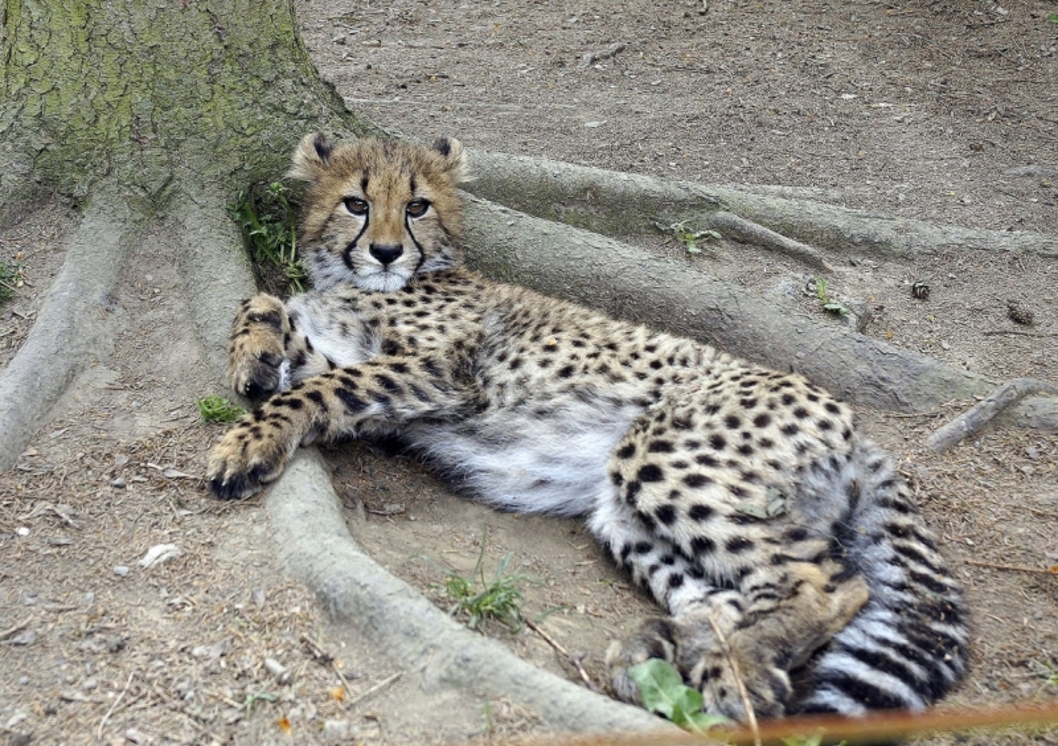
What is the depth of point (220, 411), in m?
3.518
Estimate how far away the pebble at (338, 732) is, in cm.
233.2
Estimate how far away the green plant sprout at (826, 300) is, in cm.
482.4
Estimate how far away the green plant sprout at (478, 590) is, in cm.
276.4
